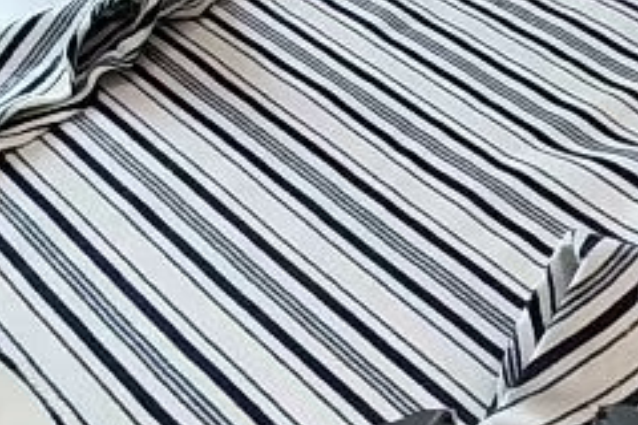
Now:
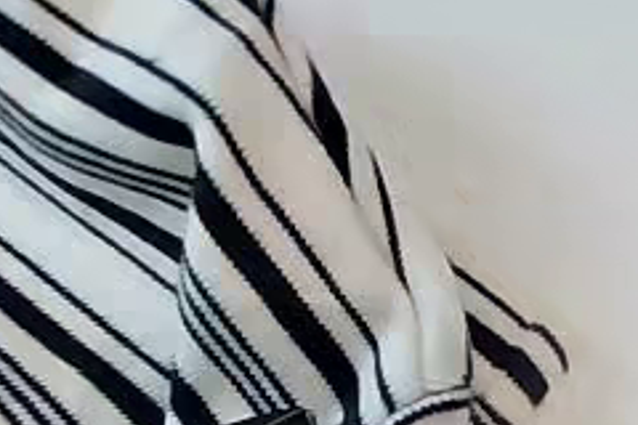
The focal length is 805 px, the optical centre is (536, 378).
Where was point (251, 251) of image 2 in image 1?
moved
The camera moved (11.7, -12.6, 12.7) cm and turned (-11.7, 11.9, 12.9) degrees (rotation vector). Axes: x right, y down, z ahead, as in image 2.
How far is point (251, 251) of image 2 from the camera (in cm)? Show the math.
Same point in image 1: it moved, so can't triangulate
Estimated depth ~ 10.1 cm
